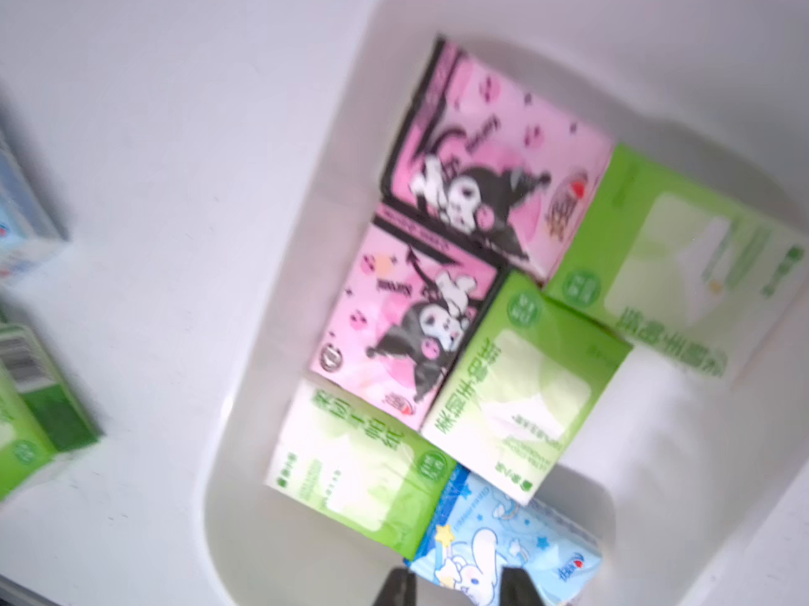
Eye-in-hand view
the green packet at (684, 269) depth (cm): 13
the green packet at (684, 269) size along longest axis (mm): 69
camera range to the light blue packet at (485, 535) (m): 0.17
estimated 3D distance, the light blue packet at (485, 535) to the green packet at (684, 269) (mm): 116
